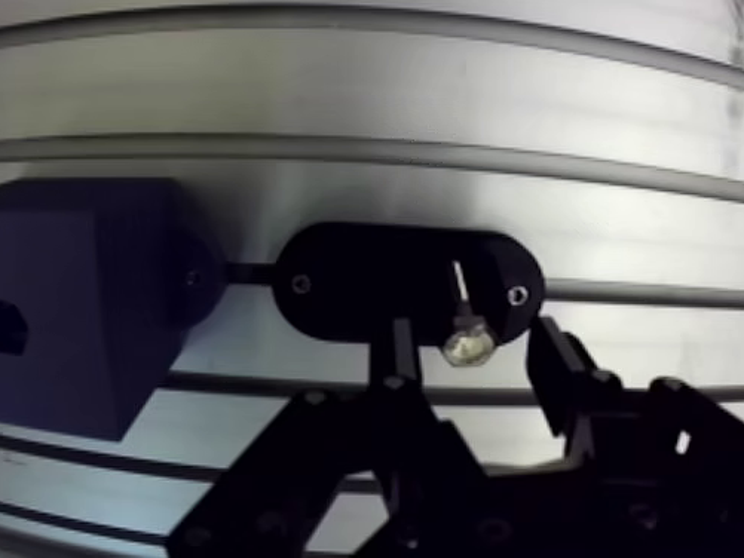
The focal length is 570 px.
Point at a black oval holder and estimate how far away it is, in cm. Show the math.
Position in the image: (342, 282)
Edges: (270, 277), (544, 293)
Apparent size = √((544 - 270)² + (293 - 277)²) = 274 px
True size ≈ 10.5 cm
Distance from the camera = focal length · true size / apparent size = 570 · 10.5 / 274 = 21.8 cm
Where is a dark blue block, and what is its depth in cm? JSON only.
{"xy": [46, 304], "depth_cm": 15.0}
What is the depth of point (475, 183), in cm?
21.1
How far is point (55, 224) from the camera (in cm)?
14.2
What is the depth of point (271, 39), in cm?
19.4
